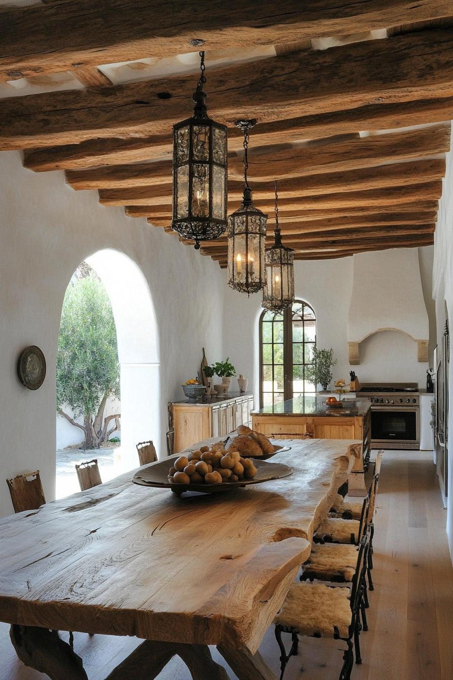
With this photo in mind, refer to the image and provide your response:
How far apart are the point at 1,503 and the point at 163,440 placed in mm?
3273

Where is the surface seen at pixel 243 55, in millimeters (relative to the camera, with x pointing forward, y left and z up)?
(3605, -102, 1715)

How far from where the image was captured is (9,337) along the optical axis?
4691mm

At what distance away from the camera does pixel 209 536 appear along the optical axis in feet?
7.12

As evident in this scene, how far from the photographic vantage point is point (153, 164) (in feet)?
17.6

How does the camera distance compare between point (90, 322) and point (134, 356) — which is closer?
point (134, 356)

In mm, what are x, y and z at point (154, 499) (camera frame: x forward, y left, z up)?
(2770, 334, -740)

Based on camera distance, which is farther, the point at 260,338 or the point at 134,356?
the point at 260,338

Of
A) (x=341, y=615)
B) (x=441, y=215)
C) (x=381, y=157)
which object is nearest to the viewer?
(x=341, y=615)

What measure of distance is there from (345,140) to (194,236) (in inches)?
116

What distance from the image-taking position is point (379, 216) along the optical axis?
7.30 meters

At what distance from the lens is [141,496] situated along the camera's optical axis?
285cm

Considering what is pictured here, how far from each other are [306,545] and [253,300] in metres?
8.84

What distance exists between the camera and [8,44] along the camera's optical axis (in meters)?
2.95

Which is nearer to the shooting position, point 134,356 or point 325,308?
point 134,356

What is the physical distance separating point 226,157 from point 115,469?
714cm

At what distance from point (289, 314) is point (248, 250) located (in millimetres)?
6994

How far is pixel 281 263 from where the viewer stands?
4.79 meters

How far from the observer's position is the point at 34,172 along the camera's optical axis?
5.00 metres

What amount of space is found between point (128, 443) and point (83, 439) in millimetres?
5035

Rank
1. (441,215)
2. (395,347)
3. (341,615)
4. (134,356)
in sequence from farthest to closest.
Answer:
(395,347)
(134,356)
(441,215)
(341,615)

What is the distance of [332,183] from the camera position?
18.6 ft

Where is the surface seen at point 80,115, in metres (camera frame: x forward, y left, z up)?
(3.94, 0.96, 1.48)
